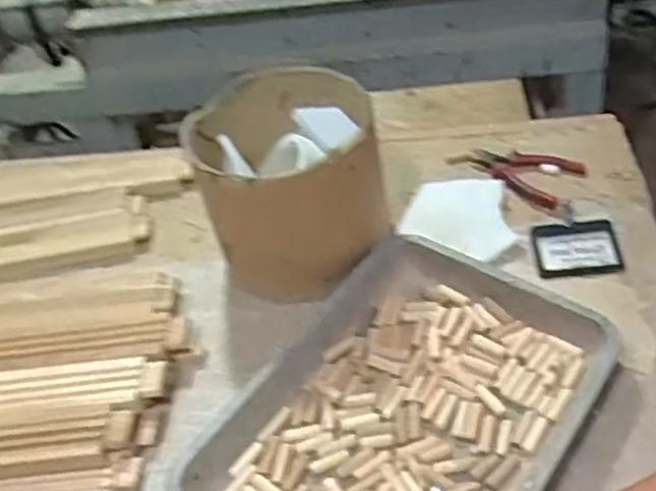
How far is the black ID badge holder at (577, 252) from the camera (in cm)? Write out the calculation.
Edges: (533, 253), (618, 244)
Real size ≈ 10.4 cm
Size in the image = √((618 − 533)² + (253 − 244)²) = 85 px
Focal length ≈ 750 px
Distance = focal length × real size ÷ size in the image = 750 × 10.4 ÷ 85 = 91.8 cm
